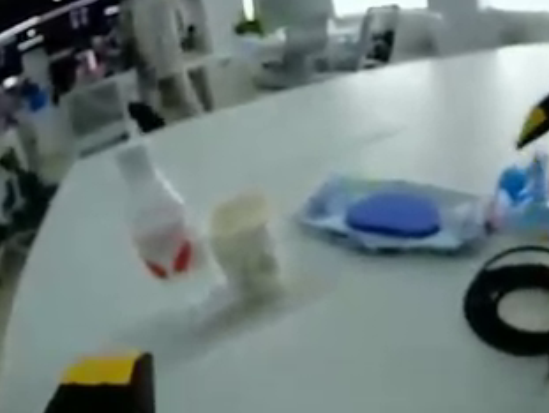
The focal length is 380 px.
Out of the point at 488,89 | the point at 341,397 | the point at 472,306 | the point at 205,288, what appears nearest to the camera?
the point at 341,397

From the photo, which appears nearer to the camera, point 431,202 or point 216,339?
point 216,339

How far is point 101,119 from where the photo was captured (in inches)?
89.33

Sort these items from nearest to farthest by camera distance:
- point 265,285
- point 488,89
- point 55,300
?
point 265,285
point 55,300
point 488,89

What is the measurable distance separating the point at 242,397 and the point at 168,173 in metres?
0.54

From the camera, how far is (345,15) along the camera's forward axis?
4220 mm

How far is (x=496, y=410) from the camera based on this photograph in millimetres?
191

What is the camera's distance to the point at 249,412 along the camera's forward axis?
9.83 inches

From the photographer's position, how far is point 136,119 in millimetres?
2438

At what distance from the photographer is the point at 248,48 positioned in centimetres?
326.6

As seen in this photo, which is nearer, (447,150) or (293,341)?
(293,341)

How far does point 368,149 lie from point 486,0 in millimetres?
2699

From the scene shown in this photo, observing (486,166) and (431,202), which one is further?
(486,166)

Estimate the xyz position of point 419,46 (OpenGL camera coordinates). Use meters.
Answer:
(0.953, 1.116, -2.278)

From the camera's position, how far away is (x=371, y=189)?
46.8cm

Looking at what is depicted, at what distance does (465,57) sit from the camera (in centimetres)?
127.4

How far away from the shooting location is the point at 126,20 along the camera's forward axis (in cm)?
234.0

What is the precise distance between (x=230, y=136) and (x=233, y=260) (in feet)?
1.84

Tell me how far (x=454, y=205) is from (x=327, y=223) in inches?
5.88

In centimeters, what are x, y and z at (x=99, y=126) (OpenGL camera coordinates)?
(-119.6, 51.0, -227.8)

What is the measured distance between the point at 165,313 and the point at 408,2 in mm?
3780

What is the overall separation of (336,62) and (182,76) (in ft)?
3.90

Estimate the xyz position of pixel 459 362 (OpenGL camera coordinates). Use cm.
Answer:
(13.1, -11.9, -23.6)
